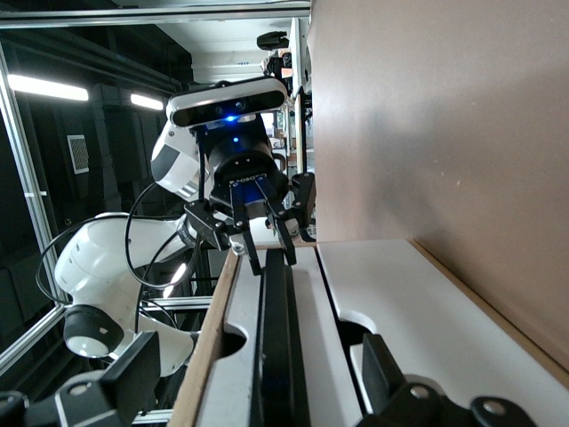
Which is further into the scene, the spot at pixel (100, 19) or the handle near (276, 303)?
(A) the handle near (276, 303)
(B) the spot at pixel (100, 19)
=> B
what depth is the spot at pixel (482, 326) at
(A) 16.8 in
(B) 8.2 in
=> B
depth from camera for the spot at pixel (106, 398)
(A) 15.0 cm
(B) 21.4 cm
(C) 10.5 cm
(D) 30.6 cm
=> C
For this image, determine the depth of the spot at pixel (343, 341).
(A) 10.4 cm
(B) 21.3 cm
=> B
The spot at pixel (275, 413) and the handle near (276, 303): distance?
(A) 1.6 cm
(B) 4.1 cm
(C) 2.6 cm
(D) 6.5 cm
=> D
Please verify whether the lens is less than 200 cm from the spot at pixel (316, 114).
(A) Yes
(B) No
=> A
